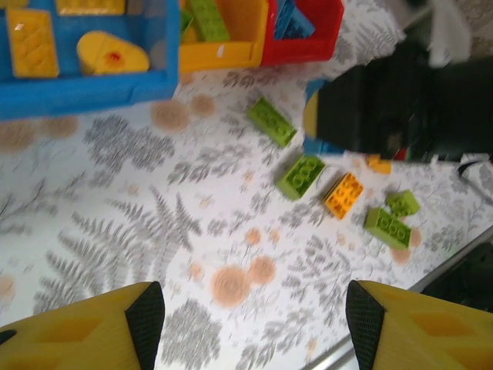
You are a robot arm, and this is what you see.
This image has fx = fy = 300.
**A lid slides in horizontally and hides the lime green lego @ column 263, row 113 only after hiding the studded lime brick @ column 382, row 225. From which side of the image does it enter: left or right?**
right

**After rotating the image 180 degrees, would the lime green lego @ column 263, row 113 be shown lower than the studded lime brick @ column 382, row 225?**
yes

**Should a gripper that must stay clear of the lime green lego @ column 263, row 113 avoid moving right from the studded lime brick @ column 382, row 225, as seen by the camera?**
no

